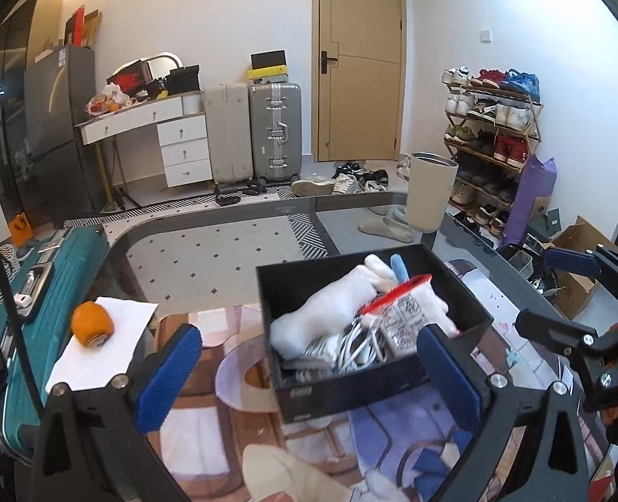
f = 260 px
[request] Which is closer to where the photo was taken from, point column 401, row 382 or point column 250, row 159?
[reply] The nearer one is point column 401, row 382.
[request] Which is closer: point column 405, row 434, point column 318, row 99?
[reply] That's point column 405, row 434.
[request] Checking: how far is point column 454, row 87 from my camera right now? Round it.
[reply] Point column 454, row 87 sits about 131 cm away.
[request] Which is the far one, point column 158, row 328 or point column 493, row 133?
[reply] Point column 493, row 133, by depth.
